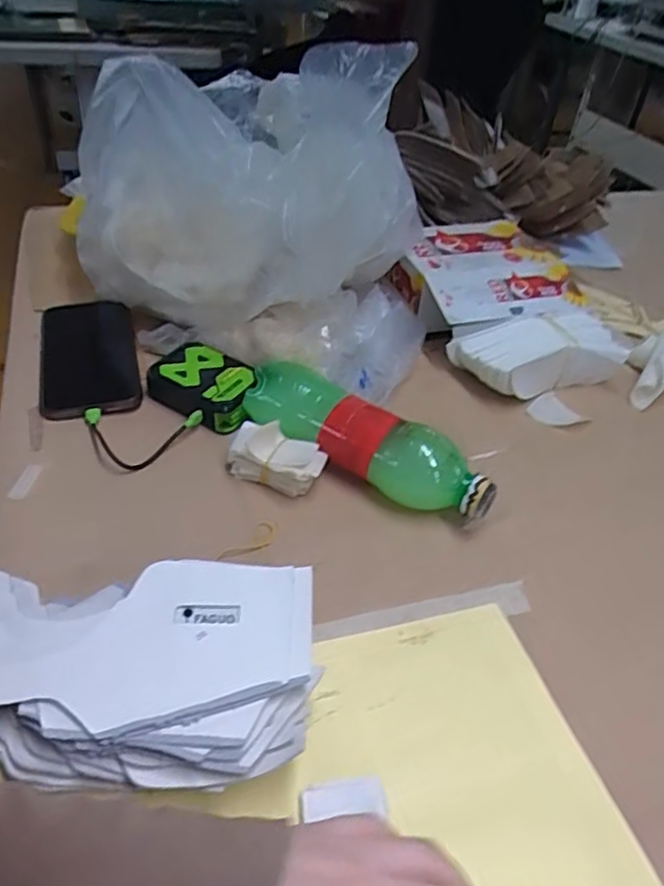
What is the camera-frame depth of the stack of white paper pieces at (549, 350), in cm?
61.0
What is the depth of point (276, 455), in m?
0.466
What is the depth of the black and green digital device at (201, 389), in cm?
54.9
